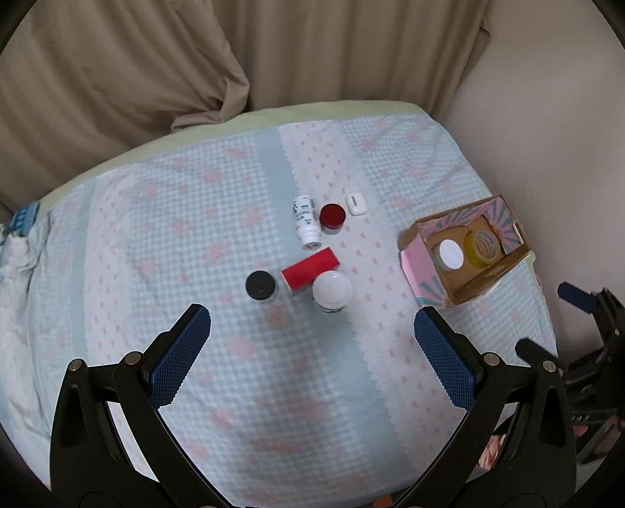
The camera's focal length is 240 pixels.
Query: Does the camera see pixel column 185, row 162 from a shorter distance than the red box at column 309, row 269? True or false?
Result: False
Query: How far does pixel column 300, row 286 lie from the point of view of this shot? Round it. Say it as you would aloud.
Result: Forty-four centimetres
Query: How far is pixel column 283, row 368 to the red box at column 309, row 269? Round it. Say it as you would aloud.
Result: Nineteen centimetres
